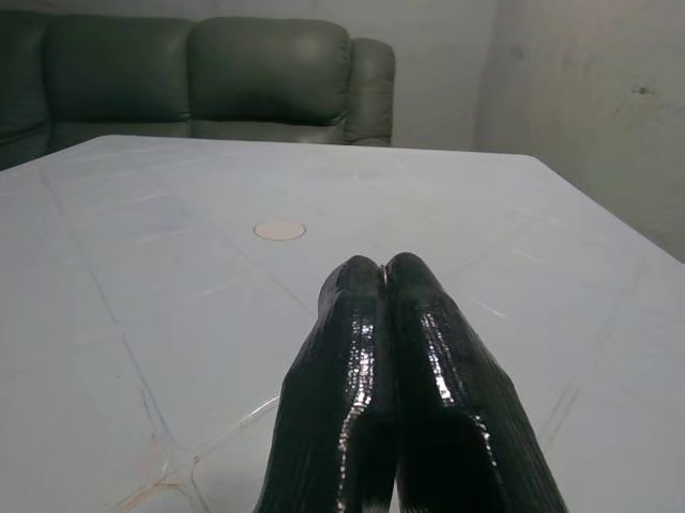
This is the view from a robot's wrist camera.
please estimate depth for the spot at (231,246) 394 mm
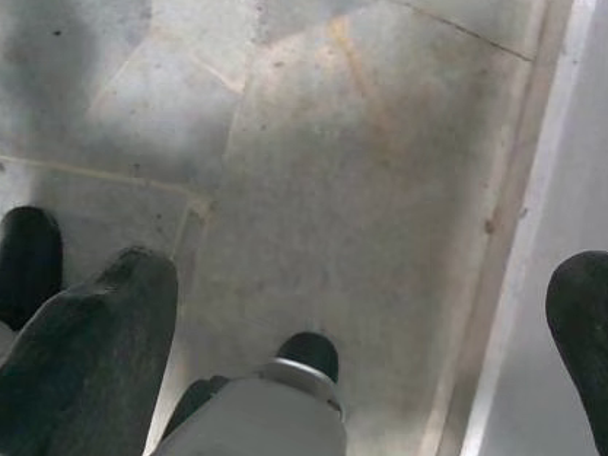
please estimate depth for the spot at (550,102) 575 mm
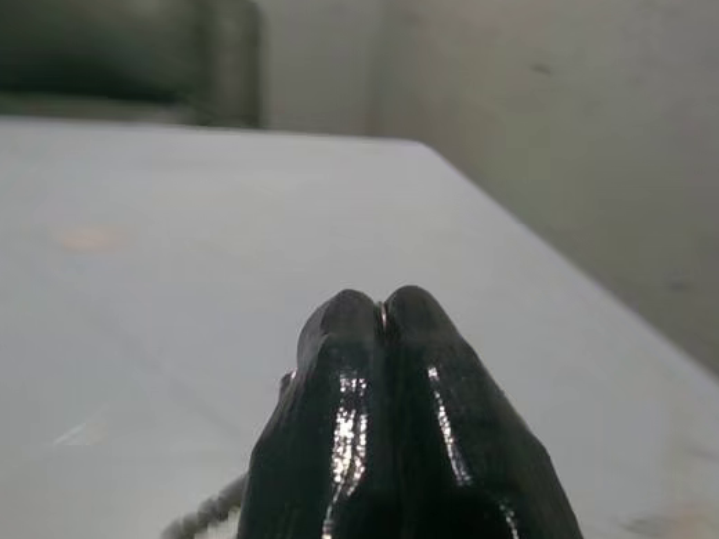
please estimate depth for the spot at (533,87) 926 mm
